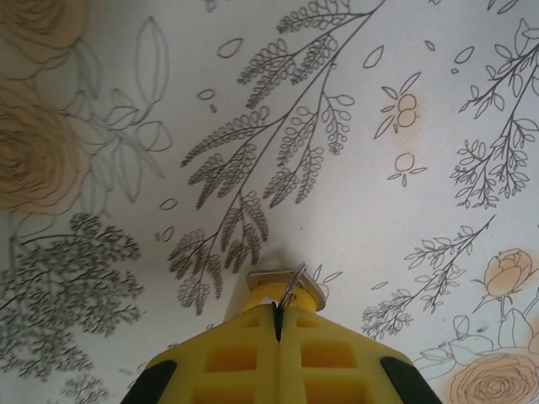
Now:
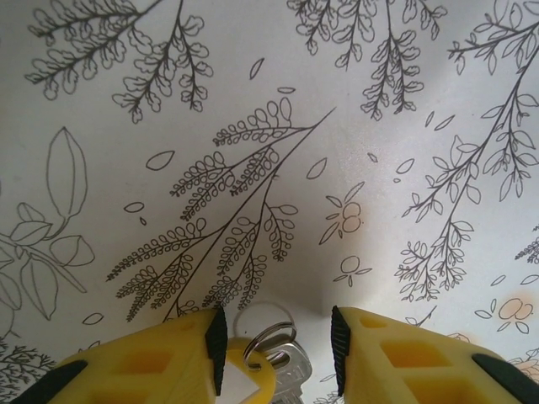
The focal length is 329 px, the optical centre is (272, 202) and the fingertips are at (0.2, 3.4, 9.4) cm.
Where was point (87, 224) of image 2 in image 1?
[166, 110]
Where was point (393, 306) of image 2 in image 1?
[448, 212]
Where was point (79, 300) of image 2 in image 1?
[158, 185]
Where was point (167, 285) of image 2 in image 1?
[232, 174]
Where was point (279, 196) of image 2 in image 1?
[336, 86]
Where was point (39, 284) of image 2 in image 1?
[127, 167]
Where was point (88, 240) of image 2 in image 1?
[167, 126]
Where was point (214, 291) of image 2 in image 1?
[274, 183]
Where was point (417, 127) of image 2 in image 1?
[478, 11]
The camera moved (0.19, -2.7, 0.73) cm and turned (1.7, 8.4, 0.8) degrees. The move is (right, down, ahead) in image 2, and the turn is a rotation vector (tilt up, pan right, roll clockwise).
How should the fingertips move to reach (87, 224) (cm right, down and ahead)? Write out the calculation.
Same point in image 1: (166, 110)
Lens distortion: small
Corrected for the turn = (166, 110) rotated by (-1.7, -8.4, -0.8) degrees = (110, 117)
Parallax in y = 117 - 224 = -107 px
Pixels from centre = 117 - 202 = -85 px
Depth = (focal length * move down - pixels from centre * move ahead) / parallax = (329 * (-2.7) - (-85) * 0.73) / (-107) = (-888.3 - (-62.05)) / (-107) = -826.25 / (-107) = 7.7 cm
Right of the camera = (x - centre x) * depth / focal length = (87 - 272) * 7.7 / 329 = -4.3 cm
Down from the camera = (y - centre y) * depth / focal length = (224 - 202) * 7.7 / 329 = 0.5 cm
Offset = (right, down, depth) - fingertips = (-4.3, 0.5, 7.7) - (0.2, 3.4, 9.4) = (-4.5, -2.9, -1.7) cm
Would closing now pinch that exact spot? no
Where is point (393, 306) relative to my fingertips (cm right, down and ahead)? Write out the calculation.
Same point in image 1: (448, 212)
Lens distortion: small
Corrected for the turn = (448, 212) rotated by (-1.7, -8.4, -0.8) degrees = (390, 219)
Parallax in y = 219 - 306 = -87 px
Pixels from centre = 219 - 202 = 17 px
Depth = (focal length * move down - pixels from centre * move ahead) / parallax = (329 * (-2.7) - 17 * 0.73) / (-87) = (-888.3 - 12.41) / (-87) = -900.71 / (-87) = 10.4 cm
Right of the camera = (x - centre x) * depth / focal length = (393 - 272) * 10.4 / 329 = 3.8 cm
Down from the camera = (y - centre y) * depth / focal length = (306 - 202) * 10.4 / 329 = 3.3 cm
Offset = (right, down, depth) - fingertips = (3.8, 3.3, 10.4) - (0.2, 3.4, 9.4) = (3.6, -0.1, 1.0) cm
Would closing now pinch that exact spot? maybe
